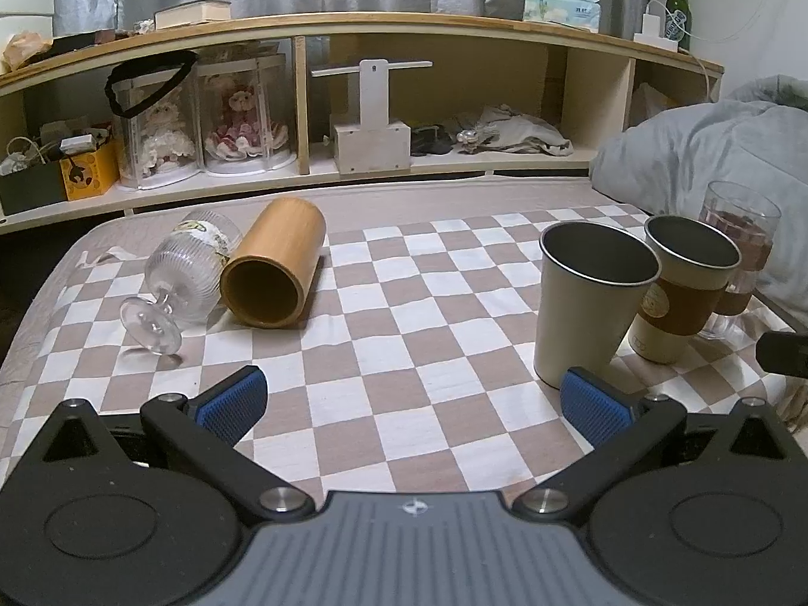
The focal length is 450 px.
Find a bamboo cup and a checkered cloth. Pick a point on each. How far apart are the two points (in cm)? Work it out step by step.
Bamboo cup: pixel (267, 279), depth: about 38.2 cm
Checkered cloth: pixel (406, 384), depth: about 30.8 cm
Gap in the image plane: about 14.4 cm
Depth gap = 38.2 - 30.8 = 7.4 cm
Total distance = sqrt(gap in the image plane^2 + depth gap^2) = sqrt(14.4^2 + 7.4^2) = 16.2 cm
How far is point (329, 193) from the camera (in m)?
0.708
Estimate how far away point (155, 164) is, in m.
0.734
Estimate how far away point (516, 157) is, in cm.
89.2
